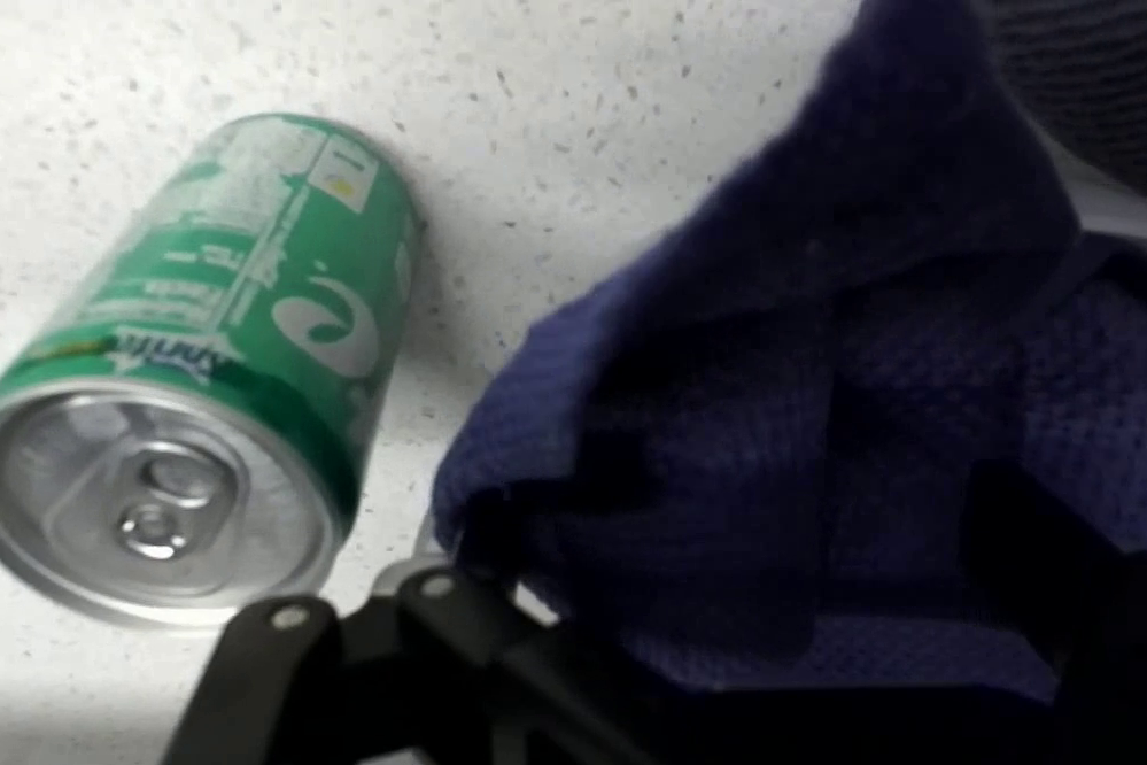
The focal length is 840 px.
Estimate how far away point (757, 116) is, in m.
0.194
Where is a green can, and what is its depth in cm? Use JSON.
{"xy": [210, 334], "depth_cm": 12.1}
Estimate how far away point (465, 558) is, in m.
0.126
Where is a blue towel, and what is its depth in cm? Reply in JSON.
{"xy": [909, 369], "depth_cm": 15.4}
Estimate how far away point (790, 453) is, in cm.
14.8
